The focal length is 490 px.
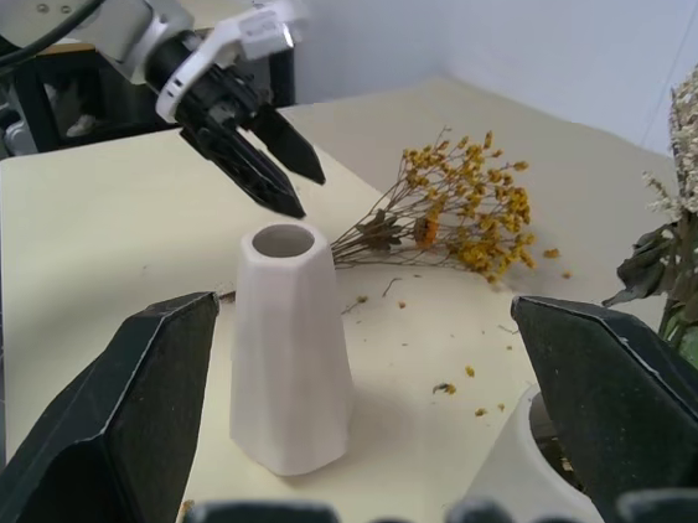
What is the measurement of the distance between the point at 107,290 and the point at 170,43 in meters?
0.218

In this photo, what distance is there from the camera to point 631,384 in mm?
71

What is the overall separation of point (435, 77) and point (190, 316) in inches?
37.08

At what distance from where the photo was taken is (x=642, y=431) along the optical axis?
6.9 centimetres

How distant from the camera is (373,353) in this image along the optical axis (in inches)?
14.34

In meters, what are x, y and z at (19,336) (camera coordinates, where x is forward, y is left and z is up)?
(0.362, 0.254, -0.058)

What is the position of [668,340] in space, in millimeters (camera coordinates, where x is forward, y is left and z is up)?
(149, -95, -23)

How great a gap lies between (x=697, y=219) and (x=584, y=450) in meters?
0.101

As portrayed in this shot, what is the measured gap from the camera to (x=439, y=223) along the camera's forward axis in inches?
18.88

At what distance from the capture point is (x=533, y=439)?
170 millimetres

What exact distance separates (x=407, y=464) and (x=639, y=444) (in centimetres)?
24.3

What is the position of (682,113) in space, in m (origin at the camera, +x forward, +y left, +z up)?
(0.149, -0.099, 0.044)

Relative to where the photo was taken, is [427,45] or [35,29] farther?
[427,45]

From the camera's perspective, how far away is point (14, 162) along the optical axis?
61.0 cm

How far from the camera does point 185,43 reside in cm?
30.6

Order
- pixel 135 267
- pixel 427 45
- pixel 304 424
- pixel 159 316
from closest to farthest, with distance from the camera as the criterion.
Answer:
pixel 159 316 → pixel 304 424 → pixel 135 267 → pixel 427 45

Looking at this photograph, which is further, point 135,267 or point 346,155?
point 346,155

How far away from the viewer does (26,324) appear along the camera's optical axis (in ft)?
1.224

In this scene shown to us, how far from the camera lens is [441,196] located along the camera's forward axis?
45.3 cm

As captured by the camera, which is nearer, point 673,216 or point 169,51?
point 673,216

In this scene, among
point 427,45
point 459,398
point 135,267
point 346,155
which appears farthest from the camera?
point 427,45

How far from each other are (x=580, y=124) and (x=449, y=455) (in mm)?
625

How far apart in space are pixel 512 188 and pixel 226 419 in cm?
27.5
